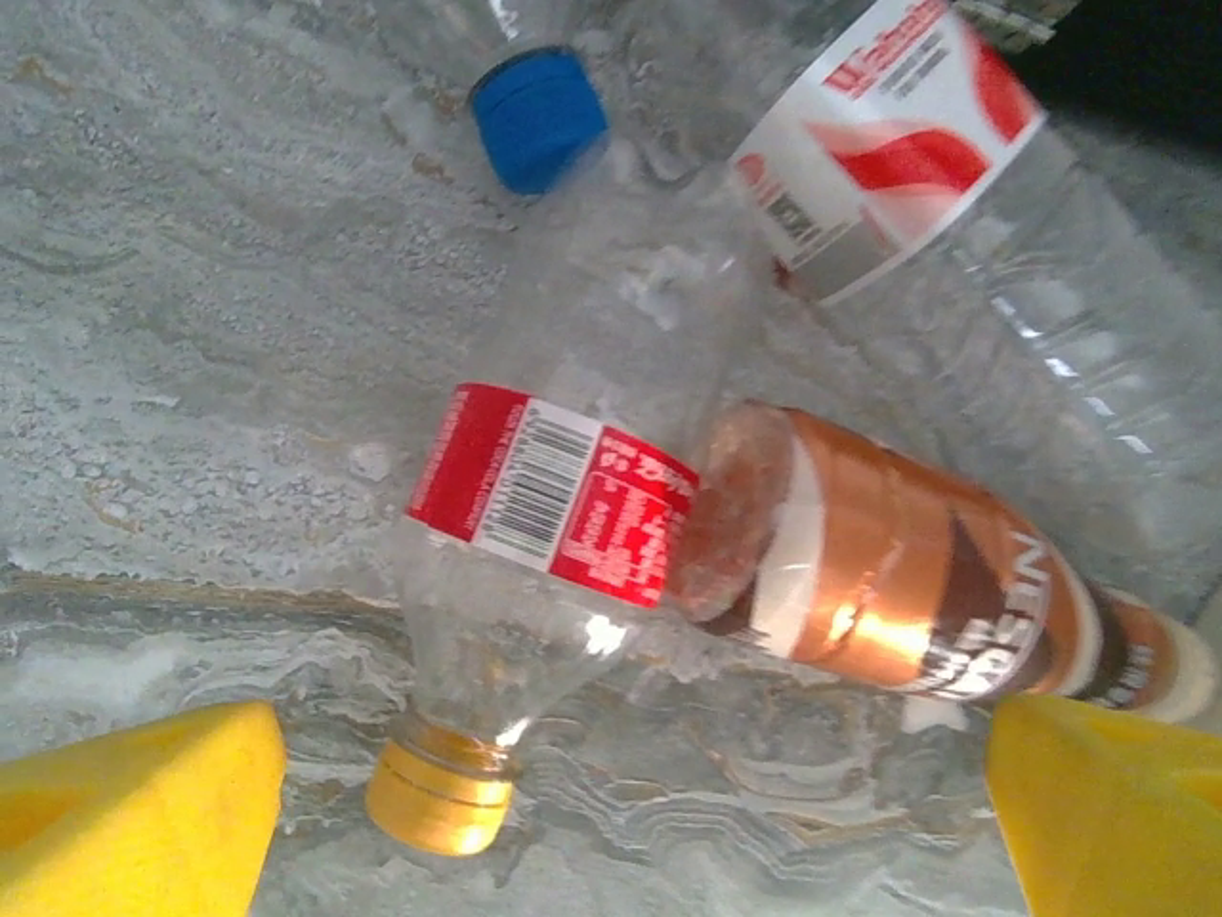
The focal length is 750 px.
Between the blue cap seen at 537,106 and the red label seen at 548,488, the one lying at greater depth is the blue cap.
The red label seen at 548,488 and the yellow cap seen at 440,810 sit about 70 millimeters from each other.
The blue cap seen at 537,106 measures 30 millimeters across.
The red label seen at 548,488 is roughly 31 millimeters across.
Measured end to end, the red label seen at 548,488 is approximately 54 millimeters.
